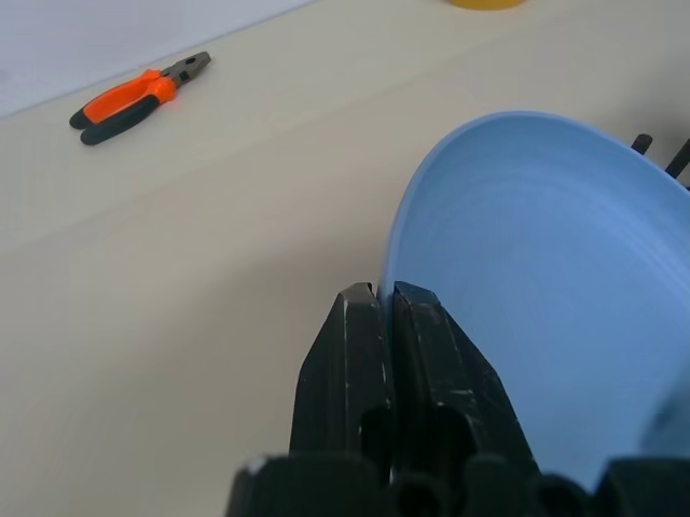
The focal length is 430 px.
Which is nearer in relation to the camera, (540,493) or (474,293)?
(540,493)

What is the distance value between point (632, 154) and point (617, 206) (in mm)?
22

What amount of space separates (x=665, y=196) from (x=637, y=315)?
0.054 meters

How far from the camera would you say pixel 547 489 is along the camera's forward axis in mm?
52

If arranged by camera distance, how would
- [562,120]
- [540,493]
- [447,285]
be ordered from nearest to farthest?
[540,493], [447,285], [562,120]

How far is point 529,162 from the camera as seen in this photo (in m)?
0.168

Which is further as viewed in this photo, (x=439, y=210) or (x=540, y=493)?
(x=439, y=210)

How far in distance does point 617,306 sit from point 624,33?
0.390 metres

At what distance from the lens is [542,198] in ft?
0.557

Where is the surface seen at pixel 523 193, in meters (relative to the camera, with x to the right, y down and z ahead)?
(0.069, -0.026, 0.165)

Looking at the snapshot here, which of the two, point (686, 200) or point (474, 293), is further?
point (686, 200)

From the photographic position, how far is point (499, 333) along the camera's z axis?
0.454 feet

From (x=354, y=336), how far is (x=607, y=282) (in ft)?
0.486

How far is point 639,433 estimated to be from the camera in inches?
5.98

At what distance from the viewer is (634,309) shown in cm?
17.4

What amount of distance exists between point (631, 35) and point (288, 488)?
537 mm

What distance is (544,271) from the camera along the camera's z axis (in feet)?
0.528

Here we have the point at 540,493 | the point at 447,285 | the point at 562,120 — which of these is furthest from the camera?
the point at 562,120

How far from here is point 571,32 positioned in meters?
0.428

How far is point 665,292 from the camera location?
7.05 inches

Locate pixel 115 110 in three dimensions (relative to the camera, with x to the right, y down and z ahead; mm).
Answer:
(-202, -133, 371)

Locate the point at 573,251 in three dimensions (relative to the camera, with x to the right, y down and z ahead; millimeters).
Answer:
(93, -4, 172)

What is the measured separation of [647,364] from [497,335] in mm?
78
